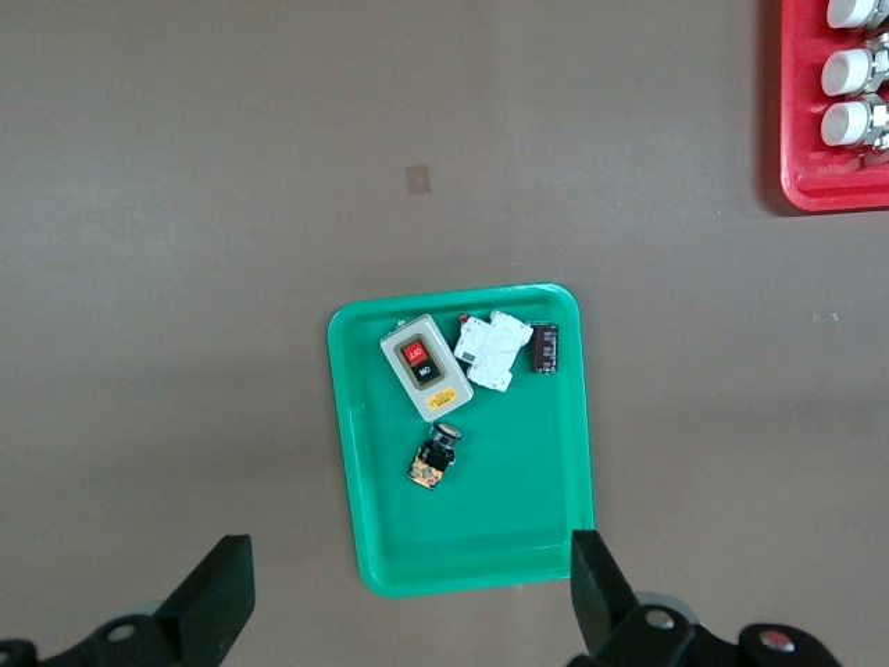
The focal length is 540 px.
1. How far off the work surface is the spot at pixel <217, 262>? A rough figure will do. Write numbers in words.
zero centimetres
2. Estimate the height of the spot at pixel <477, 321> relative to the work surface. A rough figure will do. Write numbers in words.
three centimetres
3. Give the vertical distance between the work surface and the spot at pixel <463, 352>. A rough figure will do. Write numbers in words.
three centimetres
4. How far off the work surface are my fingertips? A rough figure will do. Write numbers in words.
forty-three centimetres
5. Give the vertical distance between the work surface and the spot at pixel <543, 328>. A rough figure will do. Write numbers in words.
two centimetres
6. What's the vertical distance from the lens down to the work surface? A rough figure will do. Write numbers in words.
fifty-eight centimetres
